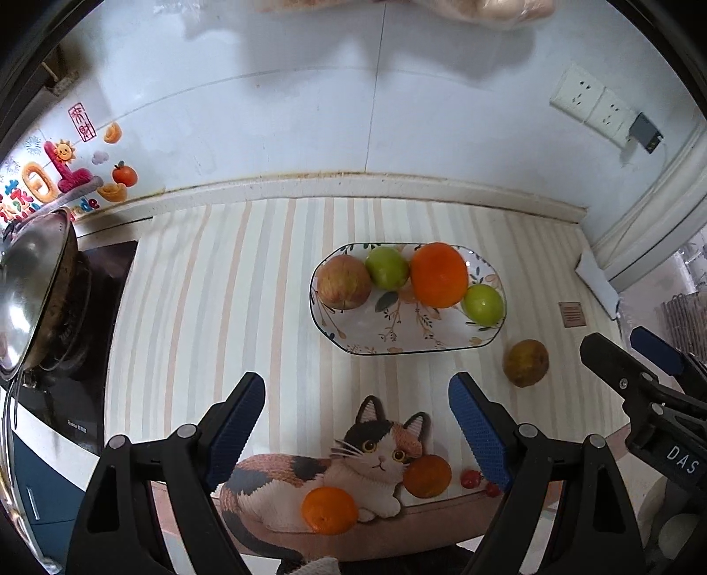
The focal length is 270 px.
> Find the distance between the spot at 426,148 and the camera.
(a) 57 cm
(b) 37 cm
b
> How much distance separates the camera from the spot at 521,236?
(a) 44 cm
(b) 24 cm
a
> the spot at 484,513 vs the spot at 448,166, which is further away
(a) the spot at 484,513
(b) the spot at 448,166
b
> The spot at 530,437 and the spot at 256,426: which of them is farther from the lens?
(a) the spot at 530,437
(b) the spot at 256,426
b
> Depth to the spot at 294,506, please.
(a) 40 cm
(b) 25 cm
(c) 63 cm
b
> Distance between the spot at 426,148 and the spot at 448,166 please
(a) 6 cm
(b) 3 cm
a
